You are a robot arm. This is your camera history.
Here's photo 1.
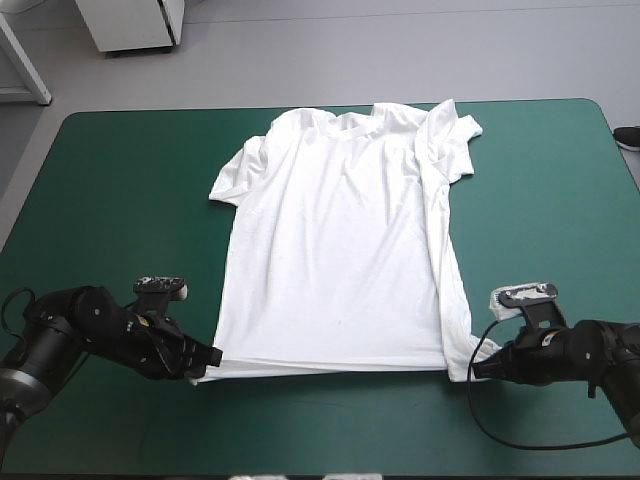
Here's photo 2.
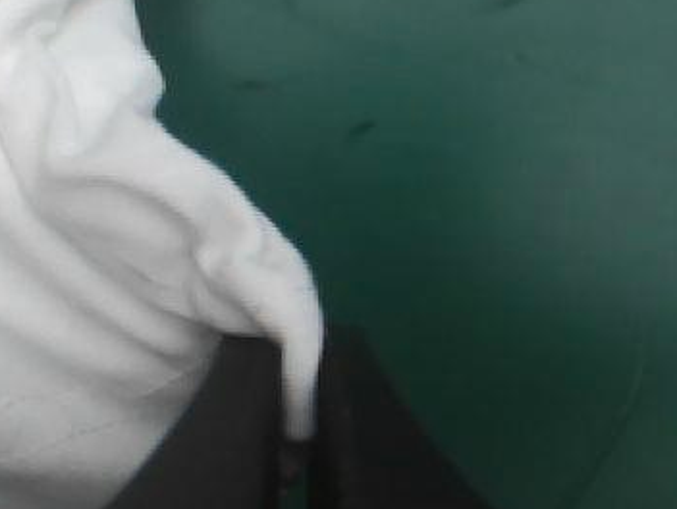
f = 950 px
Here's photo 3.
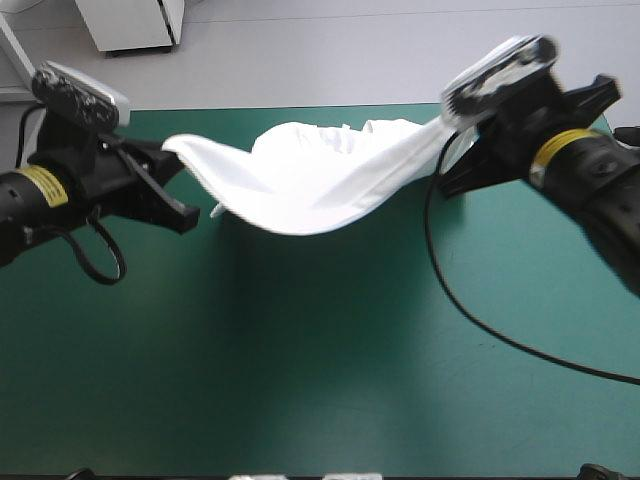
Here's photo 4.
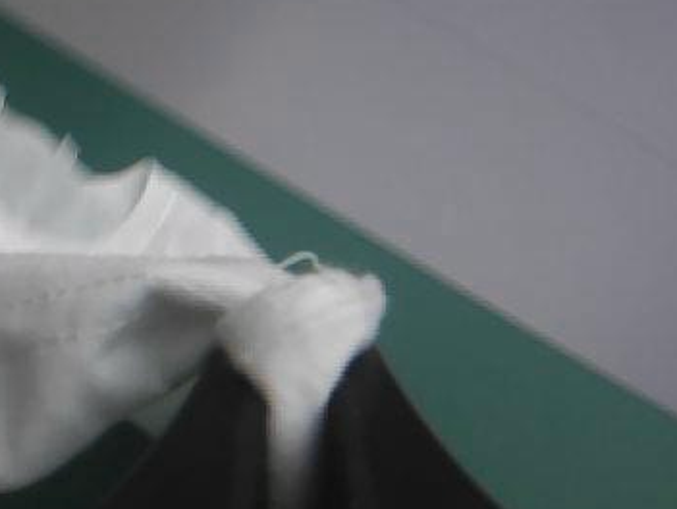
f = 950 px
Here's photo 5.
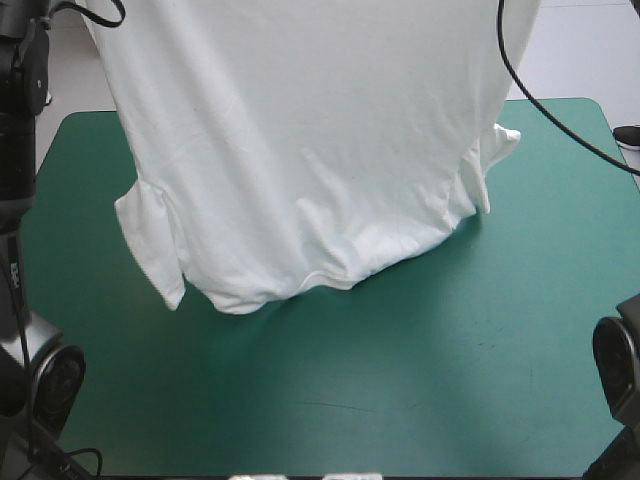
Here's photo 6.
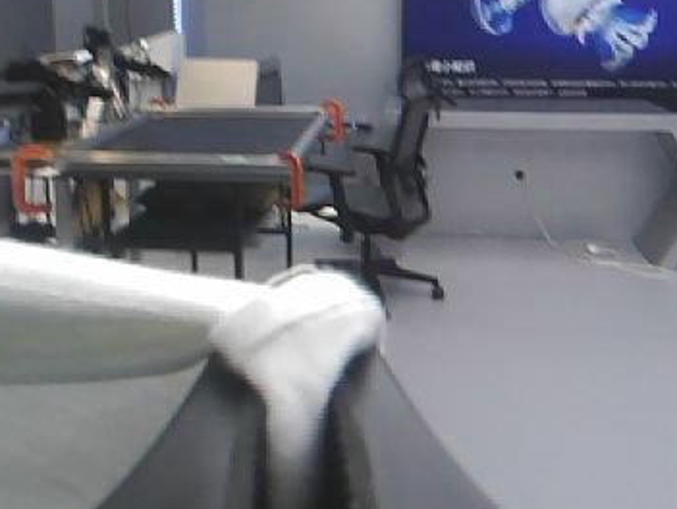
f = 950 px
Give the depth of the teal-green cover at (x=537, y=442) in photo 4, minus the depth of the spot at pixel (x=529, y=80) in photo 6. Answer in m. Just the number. -2.80
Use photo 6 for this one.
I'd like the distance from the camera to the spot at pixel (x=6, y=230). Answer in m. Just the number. 2.33
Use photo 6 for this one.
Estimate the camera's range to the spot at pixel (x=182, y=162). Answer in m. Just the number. 2.30
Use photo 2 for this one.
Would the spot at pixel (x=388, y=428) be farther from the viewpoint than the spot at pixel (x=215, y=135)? no
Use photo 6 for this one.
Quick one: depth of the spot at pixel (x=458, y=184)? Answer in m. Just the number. 3.84
